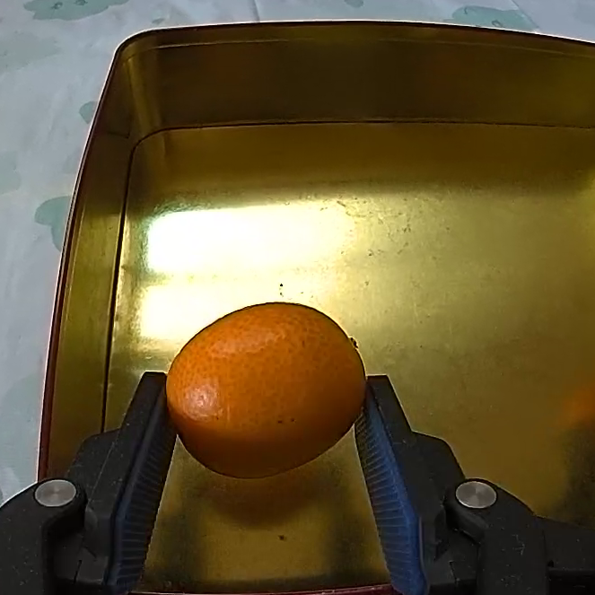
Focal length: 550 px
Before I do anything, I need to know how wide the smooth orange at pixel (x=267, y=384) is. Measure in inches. 1.5 inches
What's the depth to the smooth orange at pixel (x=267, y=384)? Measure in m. 0.099 meters
